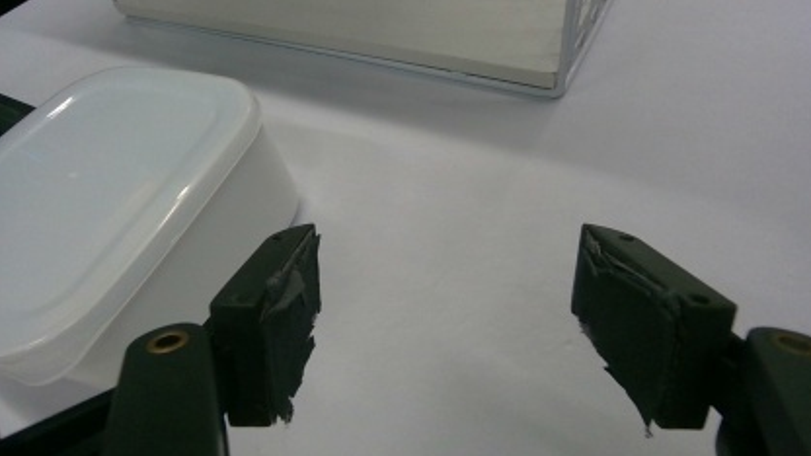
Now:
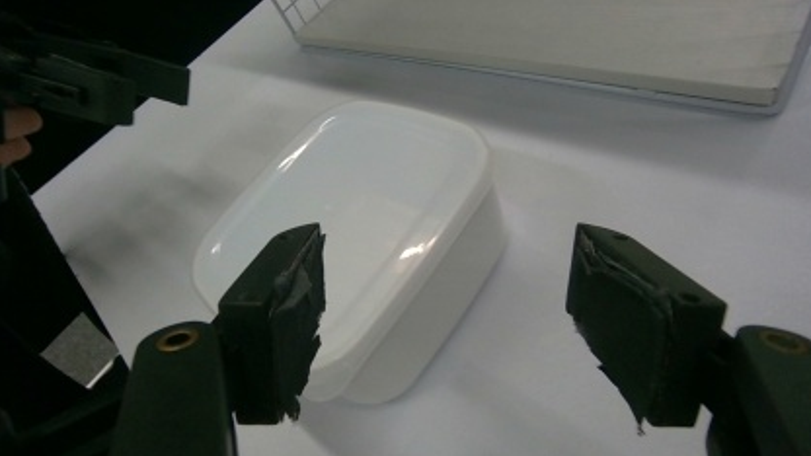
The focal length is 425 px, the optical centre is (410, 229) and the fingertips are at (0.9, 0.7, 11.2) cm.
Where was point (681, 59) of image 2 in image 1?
[484, 44]
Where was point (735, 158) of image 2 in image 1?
[525, 135]
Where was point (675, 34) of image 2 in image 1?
[482, 23]
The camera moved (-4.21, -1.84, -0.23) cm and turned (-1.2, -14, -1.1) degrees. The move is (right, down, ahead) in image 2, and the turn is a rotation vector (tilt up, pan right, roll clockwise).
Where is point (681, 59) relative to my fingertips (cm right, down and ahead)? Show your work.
Same point in image 1: (484, 44)
Lens distortion: small
Without the rotation = (484, 44) rotated by (1.2, 14, 1.1) degrees = (604, 21)
Parallax in x = 604 - 681 = -77 px
Pixels from centre = 604 - 410 = 194 px
Depth = (focal length * move right - pixels from centre * move ahead) / parallax = (425 * (-4.21) - 194 * (-0.23)) / (-77) = (-1789.25 - (-44.62)) / (-77) = -1744.63 / (-77) = 22.7 cm
Right of the camera: about 14.6 cm
Down from the camera: about -9.2 cm
From the fingertips = (right, down, depth) - fingertips = (14.6, -9.2, 22.7) - (0.9, 0.7, 11.2) = (13.7, -9.9, 11.5) cm
If I closed now, would that point be between the fingertips? no
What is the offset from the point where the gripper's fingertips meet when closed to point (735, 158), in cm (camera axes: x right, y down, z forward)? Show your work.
Same point in image 1: (525, 135)
Lens distortion: small
Without the rotation = (525, 135) rotated by (1.2, 14, 1.1) degrees = (650, 119)
Parallax in x = 650 - 735 = -85 px
Pixels from centre = 650 - 410 = 240 px
Depth = (focal length * move right - pixels from centre * move ahead) / parallax = (425 * (-4.21) - 240 * (-0.23)) / (-85) = (-1789.25 - (-55.2)) / (-85) = -1734.05 / (-85) = 20.4 cm
Right of the camera: about 15.8 cm
Down from the camera: about -3.4 cm
From the fingertips = (right, down, depth) - fingertips = (15.8, -3.4, 20.4) - (0.9, 0.7, 11.2) = (14.9, -4.1, 9.2) cm
If I closed now, would that point be between the fingertips? no
